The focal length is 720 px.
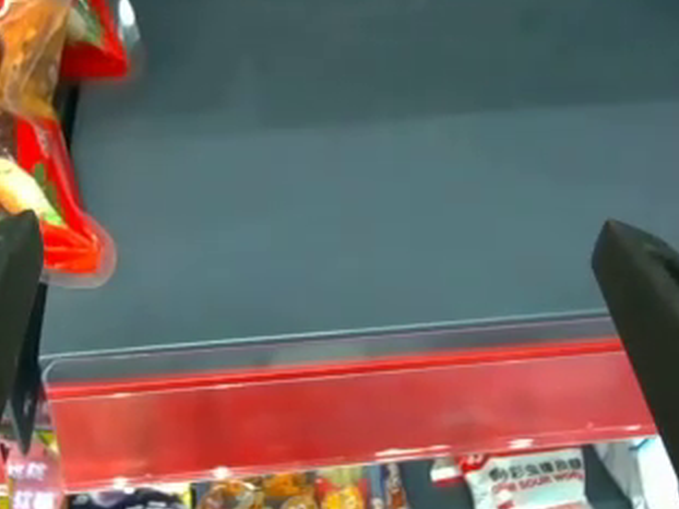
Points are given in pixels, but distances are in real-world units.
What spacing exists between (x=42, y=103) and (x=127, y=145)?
0.042m

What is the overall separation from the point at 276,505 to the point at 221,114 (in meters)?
0.341

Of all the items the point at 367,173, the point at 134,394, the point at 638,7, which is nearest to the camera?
the point at 134,394

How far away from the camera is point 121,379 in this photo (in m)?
0.220

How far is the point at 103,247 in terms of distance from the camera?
0.809 feet

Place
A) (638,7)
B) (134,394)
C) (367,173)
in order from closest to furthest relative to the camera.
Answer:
(134,394) → (367,173) → (638,7)

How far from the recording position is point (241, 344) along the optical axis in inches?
8.89

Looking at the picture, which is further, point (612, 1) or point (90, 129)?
point (612, 1)

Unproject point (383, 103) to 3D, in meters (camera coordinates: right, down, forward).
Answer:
(0.018, -0.068, 0.326)

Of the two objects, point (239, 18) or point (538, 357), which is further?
point (239, 18)

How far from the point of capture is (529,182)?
0.971ft

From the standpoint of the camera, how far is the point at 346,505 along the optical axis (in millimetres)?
539

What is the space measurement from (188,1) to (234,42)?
51 mm

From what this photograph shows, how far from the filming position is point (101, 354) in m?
0.220

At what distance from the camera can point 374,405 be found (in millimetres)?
235

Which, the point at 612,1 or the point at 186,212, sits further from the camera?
the point at 612,1

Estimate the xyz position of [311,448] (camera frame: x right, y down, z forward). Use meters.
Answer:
(-0.011, 0.067, 0.241)

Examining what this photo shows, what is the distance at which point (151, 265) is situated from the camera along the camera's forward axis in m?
0.250

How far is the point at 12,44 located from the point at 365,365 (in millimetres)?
168

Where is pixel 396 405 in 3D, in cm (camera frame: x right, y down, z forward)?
(1.8, 5.0, 23.6)

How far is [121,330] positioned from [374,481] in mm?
386

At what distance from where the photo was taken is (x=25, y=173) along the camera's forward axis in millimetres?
233
